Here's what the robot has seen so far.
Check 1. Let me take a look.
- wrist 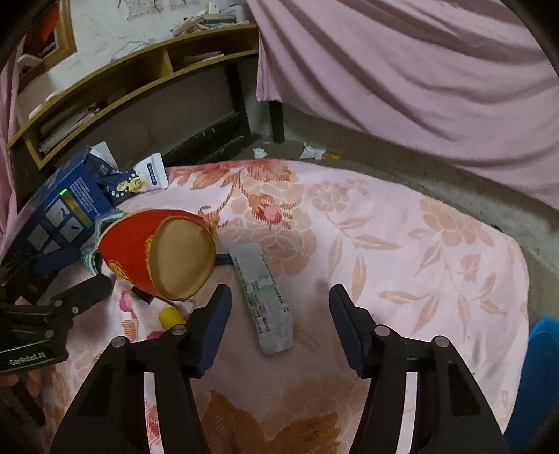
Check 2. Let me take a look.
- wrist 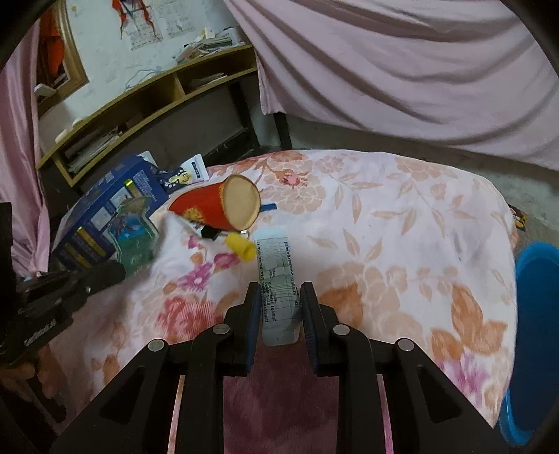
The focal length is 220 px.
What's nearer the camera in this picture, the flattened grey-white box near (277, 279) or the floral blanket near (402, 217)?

flattened grey-white box

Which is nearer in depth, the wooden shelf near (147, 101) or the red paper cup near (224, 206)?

red paper cup

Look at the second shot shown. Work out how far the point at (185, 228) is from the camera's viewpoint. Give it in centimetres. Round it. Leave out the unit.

21

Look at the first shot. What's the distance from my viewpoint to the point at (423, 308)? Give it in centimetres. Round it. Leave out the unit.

11

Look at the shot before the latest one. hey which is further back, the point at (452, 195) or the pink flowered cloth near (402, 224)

point at (452, 195)

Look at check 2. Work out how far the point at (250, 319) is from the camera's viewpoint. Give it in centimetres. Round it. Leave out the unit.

8

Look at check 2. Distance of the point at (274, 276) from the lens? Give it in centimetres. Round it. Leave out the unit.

12

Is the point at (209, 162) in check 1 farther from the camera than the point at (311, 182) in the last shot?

yes

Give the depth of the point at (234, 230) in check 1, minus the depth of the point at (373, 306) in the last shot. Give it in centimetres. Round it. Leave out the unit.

4

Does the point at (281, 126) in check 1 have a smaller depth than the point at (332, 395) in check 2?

no

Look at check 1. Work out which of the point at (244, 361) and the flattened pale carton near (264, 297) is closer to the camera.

point at (244, 361)

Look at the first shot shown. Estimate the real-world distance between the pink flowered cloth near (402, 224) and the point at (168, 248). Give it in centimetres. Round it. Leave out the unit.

16

